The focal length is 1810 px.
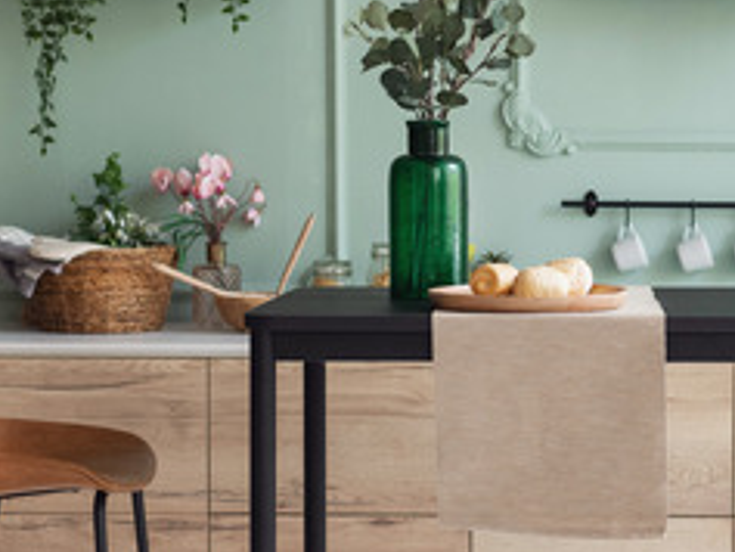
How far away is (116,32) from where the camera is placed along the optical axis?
460cm

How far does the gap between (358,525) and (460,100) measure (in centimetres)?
142

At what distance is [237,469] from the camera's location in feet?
13.6

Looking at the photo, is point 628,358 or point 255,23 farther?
point 255,23

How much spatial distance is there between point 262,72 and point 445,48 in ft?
5.39

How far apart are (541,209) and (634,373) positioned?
1.86 m

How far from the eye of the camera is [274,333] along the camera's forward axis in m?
2.73

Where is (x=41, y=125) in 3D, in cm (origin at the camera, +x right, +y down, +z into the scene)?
(-79, -38, 462)

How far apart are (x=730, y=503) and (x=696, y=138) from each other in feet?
3.12

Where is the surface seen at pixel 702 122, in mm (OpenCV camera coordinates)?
(824, -376, 4415)

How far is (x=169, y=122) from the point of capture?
15.1 feet

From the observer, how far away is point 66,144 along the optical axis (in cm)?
465

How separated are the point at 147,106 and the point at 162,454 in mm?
932

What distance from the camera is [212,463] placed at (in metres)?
4.15

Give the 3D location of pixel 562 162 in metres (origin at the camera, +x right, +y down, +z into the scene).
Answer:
(0.48, -0.28, 4.47)

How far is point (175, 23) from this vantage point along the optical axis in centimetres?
458

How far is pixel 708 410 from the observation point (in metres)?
3.97

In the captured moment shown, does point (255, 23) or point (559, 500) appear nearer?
point (559, 500)

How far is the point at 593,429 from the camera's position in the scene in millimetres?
2682

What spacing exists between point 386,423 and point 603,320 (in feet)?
4.85
